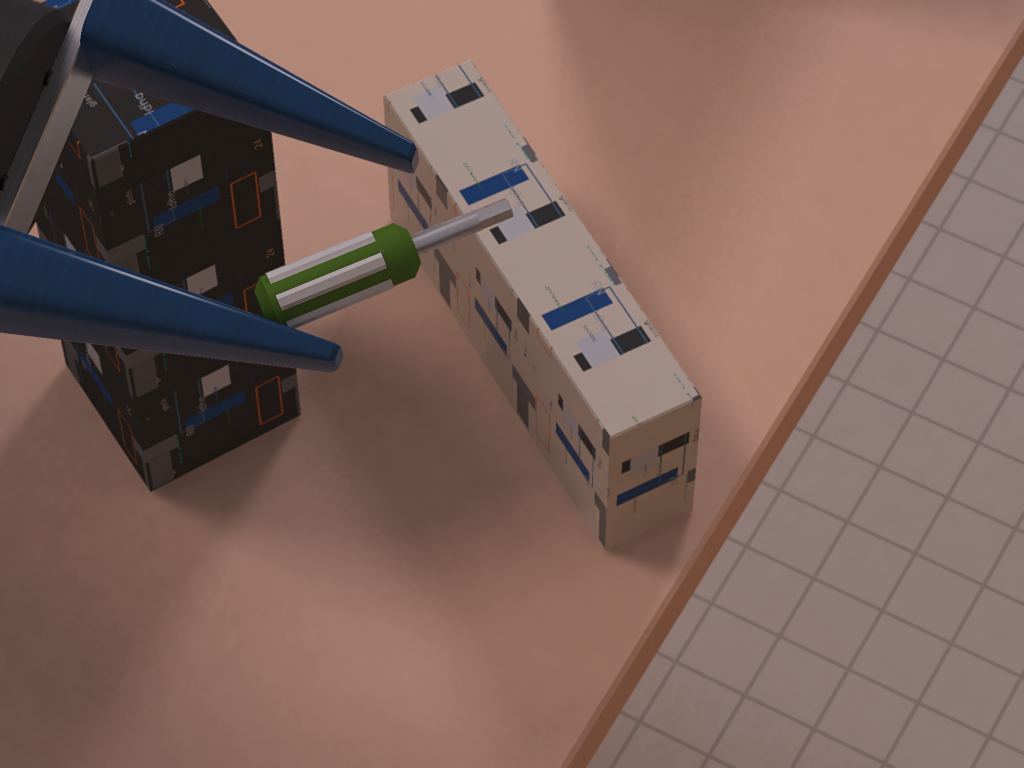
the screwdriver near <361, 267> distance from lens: 0.92m
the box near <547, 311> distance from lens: 1.21m
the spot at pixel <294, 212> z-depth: 1.33m
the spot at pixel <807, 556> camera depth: 2.08m
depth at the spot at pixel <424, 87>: 1.27m
